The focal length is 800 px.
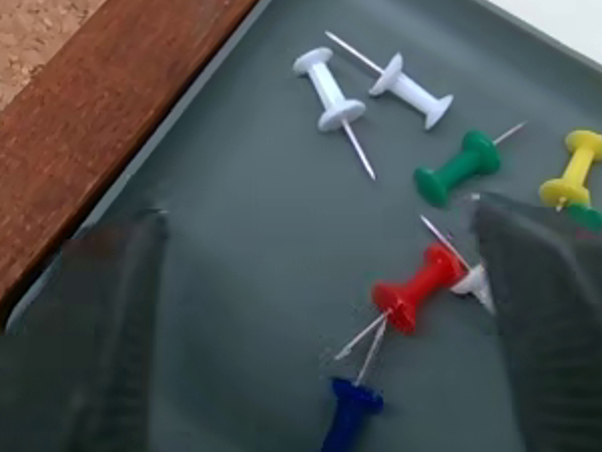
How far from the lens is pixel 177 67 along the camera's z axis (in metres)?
0.12

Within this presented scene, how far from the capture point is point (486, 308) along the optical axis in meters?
0.12

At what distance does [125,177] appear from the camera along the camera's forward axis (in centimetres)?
11.0

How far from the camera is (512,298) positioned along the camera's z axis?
95 mm

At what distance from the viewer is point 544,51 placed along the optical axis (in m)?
0.14

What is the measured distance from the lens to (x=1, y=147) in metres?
0.10

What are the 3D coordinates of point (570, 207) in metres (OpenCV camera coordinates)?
(0.044, -0.003, 0.131)

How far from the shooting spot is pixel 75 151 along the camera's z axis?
0.350 ft

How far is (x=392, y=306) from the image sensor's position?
119 mm

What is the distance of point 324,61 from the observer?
0.425ft
